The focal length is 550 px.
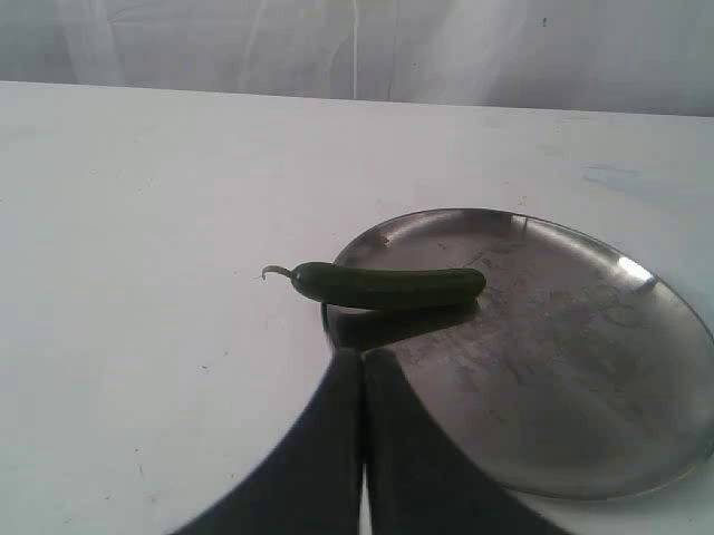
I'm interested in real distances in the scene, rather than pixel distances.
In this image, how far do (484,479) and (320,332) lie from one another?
0.290 metres

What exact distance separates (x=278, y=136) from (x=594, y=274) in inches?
14.13

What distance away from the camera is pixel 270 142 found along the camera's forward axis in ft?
1.960

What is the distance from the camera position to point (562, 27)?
2.365 feet

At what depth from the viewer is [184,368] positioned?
0.325 m

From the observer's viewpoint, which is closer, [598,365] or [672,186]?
[598,365]

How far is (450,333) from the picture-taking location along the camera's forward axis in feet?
1.187

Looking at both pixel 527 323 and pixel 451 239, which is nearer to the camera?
pixel 527 323

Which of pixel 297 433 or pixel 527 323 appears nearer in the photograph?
pixel 297 433

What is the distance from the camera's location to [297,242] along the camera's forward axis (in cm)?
43.9

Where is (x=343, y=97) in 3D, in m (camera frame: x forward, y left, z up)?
(0.776, 0.017, 0.206)

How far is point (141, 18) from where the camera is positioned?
2.382 feet

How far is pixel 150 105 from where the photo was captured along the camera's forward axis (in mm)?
657

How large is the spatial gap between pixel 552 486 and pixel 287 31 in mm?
634

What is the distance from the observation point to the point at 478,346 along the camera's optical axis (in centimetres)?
35.4

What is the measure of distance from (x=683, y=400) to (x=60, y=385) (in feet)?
1.187

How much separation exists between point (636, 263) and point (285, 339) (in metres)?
0.271

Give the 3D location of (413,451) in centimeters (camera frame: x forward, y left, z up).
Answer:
(7.7, -0.8, -2.9)

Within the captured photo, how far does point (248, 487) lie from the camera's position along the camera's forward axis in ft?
0.226

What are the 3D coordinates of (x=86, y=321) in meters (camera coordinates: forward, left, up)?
(0.352, 0.171, -0.050)

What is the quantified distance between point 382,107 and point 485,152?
0.166m

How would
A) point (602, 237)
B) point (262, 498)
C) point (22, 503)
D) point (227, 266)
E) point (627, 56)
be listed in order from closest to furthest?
point (262, 498)
point (22, 503)
point (227, 266)
point (602, 237)
point (627, 56)

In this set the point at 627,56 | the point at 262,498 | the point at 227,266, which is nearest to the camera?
the point at 262,498
